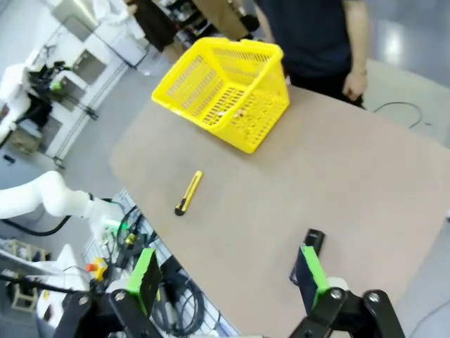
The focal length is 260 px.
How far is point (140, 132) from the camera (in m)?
1.051
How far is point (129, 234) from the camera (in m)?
0.992
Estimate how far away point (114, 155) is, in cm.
109.3
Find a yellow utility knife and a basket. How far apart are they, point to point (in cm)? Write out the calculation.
Yellow utility knife: at (181, 207), depth: about 72.4 cm
Basket: at (226, 84), depth: about 84.6 cm
Offset across the image: about 42.4 cm
Depth offset = 84.6 - 72.4 = 12.2 cm
Total distance = sqrt(offset across the image^2 + depth offset^2) = sqrt(42.4^2 + 12.2^2) = 44.1 cm
